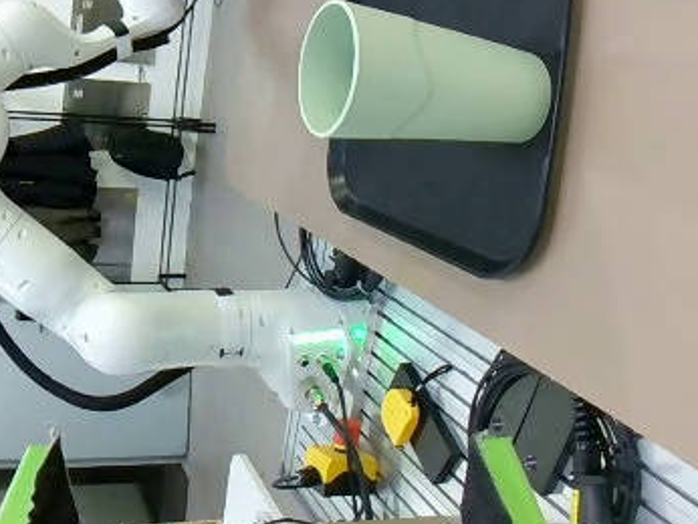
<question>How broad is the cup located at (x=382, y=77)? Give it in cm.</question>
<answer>7.2 centimetres</answer>
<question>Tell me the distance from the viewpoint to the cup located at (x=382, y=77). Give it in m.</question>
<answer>0.415 metres</answer>
